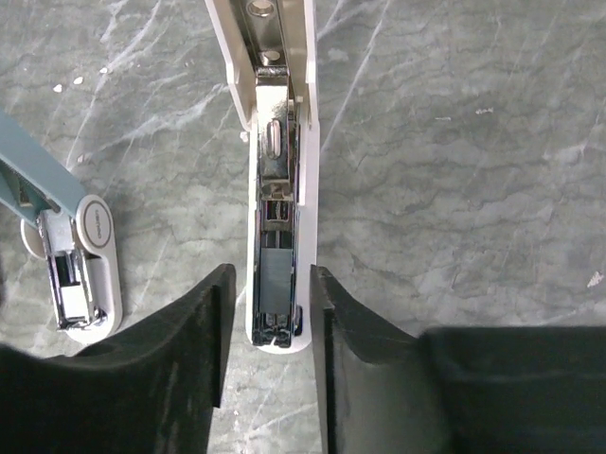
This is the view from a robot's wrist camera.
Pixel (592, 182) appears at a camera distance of seven inches.
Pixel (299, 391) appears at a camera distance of seven inches.
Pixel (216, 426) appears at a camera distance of seven inches.
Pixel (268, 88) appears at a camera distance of five inches.
